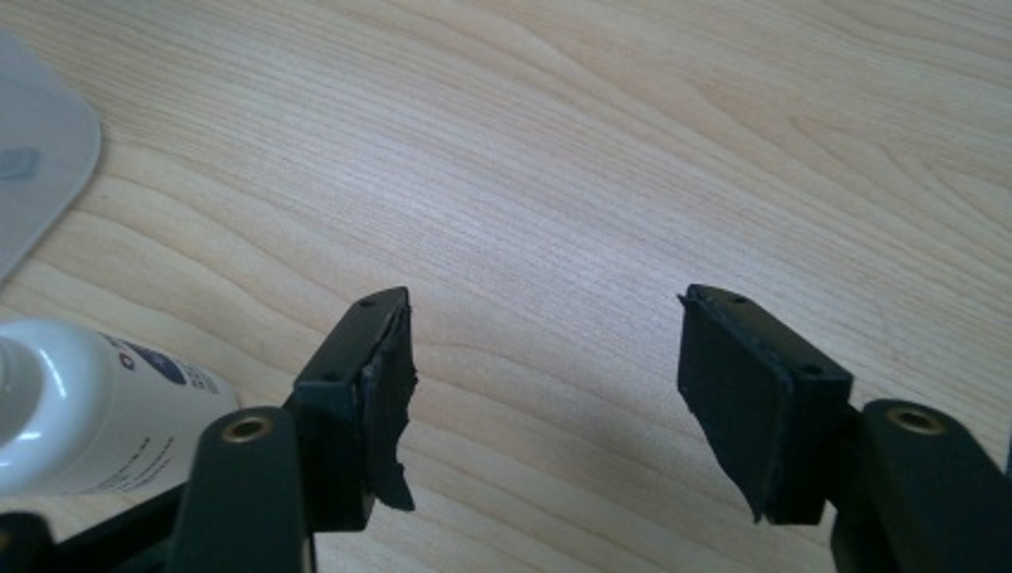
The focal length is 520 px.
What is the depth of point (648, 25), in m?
0.176
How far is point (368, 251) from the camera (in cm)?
15.0
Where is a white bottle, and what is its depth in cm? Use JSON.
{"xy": [82, 404], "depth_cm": 8.8}
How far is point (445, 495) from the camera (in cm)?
12.6
